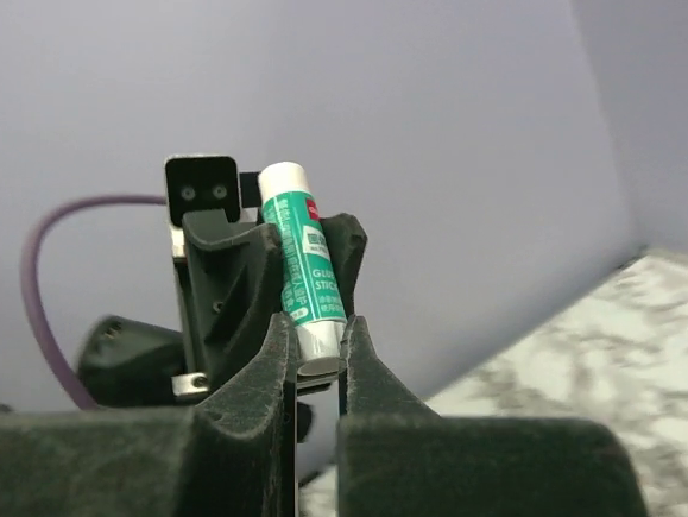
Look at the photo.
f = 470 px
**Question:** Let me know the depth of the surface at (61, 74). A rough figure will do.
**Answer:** 0.53 m

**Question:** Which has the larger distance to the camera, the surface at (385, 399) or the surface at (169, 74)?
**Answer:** the surface at (169, 74)

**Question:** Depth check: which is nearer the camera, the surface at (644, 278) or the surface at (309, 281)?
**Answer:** the surface at (309, 281)

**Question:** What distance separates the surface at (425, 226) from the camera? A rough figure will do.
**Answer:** 0.71 m

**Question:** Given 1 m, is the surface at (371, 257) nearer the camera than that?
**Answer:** yes

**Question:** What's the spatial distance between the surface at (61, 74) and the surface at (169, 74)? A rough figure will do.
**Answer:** 0.12 m

